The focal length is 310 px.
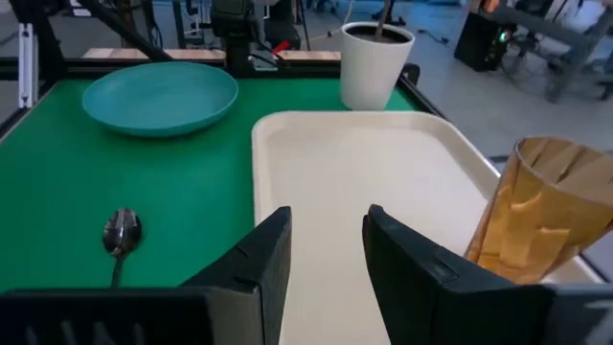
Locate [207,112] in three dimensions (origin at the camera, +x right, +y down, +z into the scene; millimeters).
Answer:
(-180, -111, 565)

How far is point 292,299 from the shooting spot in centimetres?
30.1

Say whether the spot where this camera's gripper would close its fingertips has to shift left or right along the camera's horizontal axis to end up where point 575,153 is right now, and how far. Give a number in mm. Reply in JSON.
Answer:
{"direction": "right", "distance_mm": 213}

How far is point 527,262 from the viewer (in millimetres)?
265

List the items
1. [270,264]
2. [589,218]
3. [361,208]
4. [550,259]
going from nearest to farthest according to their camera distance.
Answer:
[270,264] < [589,218] < [550,259] < [361,208]

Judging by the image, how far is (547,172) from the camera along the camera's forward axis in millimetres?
263

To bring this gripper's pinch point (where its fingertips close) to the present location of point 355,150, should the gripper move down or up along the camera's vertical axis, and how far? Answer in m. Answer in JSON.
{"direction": "up", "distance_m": 0.056}

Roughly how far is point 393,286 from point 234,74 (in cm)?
69.3

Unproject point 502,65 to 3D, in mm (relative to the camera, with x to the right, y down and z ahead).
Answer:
(2489, -1378, 3936)

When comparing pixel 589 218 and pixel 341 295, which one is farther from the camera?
pixel 341 295

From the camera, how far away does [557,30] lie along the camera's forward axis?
314.8cm

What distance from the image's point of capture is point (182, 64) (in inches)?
25.40

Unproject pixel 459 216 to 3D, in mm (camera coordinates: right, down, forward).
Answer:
(199, 55, 405)

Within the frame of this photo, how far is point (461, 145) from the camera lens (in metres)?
0.52

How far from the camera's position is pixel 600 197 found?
0.24 metres

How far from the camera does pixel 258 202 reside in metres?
0.38

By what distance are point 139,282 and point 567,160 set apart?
40.5cm

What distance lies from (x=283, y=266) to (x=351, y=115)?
19.21 inches

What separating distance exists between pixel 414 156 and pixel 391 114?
0.10m

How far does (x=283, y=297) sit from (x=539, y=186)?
22.1 cm

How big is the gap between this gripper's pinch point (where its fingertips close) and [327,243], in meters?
0.25

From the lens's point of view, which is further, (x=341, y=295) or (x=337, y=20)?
(x=337, y=20)

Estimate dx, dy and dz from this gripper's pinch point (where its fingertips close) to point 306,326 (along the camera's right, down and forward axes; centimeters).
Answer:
(-1.0, 12.0, 17.3)

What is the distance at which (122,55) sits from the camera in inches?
28.53

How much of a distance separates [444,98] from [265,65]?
2.90 m

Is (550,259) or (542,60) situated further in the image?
(542,60)

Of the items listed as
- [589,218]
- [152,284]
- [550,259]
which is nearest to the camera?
[589,218]
